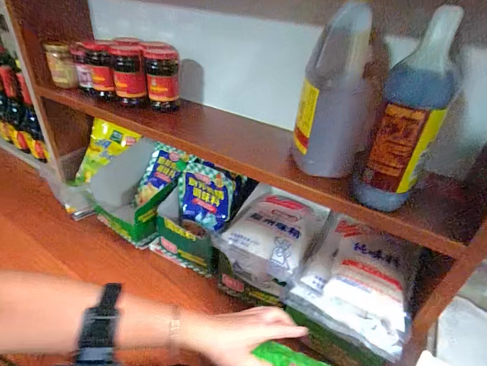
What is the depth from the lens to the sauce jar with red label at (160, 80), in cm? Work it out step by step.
Opposite edges: (158, 42), (168, 110)
True span across the view: about 13.5 cm
Apparent span = sqrt((168 - 158)^2 + (110 - 42)^2) = 69 px
Focal length: about 290 px
Depth = focal length * true span / apparent span = 290 * 13.5 / 69 = 56.7 cm
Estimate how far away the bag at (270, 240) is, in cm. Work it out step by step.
Opposite edges: (291, 193), (241, 279)
True span across the view: about 19.0 cm
Apparent span = sqrt((291 - 241)^2 + (279 - 193)^2) = 99 px
Depth = focal length * true span / apparent span = 290 * 19.0 / 99 = 55.7 cm
